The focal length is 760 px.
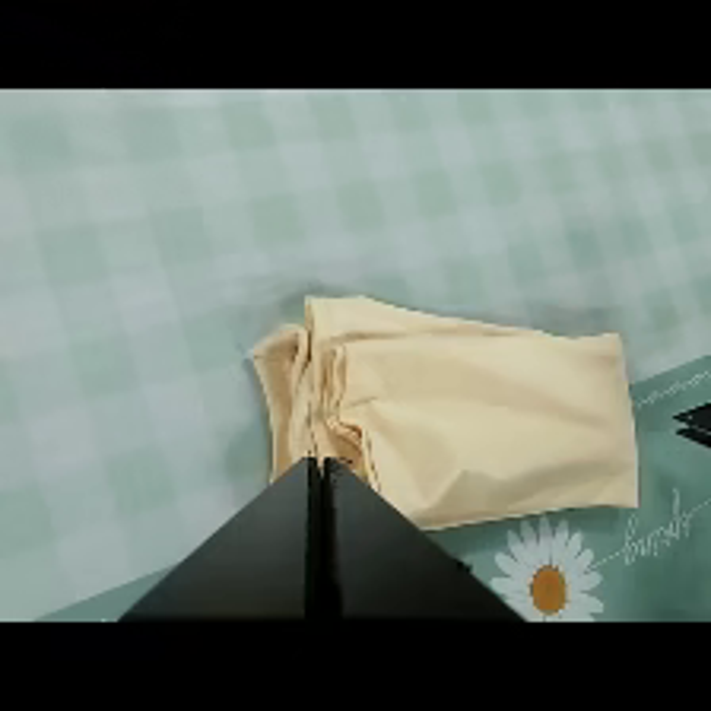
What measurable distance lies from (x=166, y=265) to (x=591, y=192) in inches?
17.23

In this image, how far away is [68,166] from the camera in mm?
514

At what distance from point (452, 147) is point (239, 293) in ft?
0.83

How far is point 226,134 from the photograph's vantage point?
57.4 cm

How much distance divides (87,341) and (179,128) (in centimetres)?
17.6

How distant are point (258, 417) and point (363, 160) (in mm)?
236

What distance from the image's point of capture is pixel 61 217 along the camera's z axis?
0.51 meters

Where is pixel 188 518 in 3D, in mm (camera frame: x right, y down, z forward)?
(-94, 100, 502)

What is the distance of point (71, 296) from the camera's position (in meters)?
0.50

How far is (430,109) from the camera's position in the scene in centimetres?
67.1

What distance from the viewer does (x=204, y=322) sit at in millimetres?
535

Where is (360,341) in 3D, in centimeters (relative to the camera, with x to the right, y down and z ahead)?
(2.2, -2.0, 59.0)

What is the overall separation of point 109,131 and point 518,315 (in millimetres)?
367

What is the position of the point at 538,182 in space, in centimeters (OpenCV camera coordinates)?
(19.3, -17.4, 71.3)

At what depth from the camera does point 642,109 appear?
80.6 centimetres

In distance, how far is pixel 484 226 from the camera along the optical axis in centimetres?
67.2

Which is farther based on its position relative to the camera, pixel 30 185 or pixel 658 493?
pixel 658 493

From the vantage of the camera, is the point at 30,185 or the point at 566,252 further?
the point at 566,252

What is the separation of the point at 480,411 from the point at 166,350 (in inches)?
9.99

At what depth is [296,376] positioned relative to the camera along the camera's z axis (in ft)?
1.82
